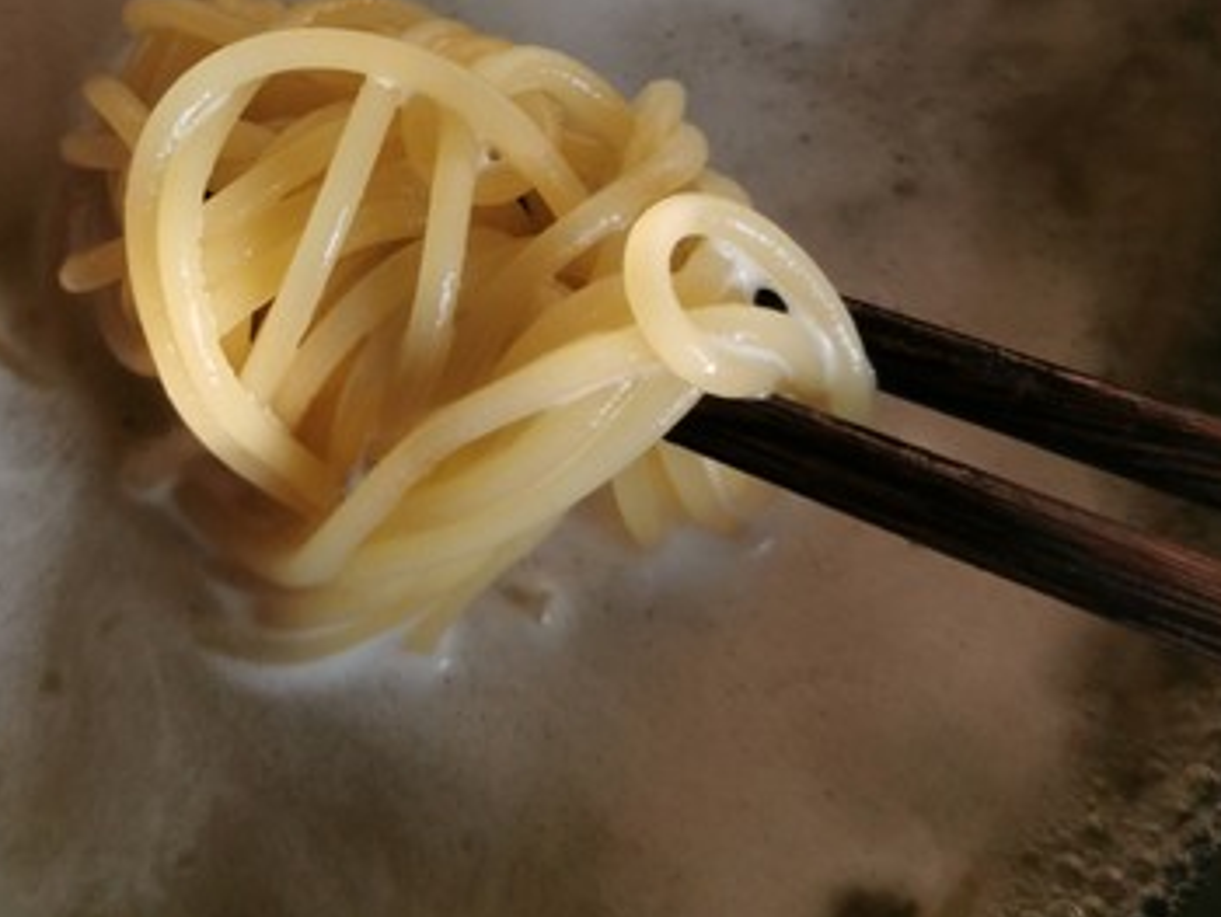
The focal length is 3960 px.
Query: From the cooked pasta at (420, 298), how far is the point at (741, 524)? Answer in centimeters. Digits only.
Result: 4
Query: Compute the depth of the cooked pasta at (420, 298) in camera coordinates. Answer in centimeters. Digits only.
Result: 36
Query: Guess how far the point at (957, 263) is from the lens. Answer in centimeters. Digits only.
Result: 39
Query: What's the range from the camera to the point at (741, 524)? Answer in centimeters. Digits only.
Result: 37
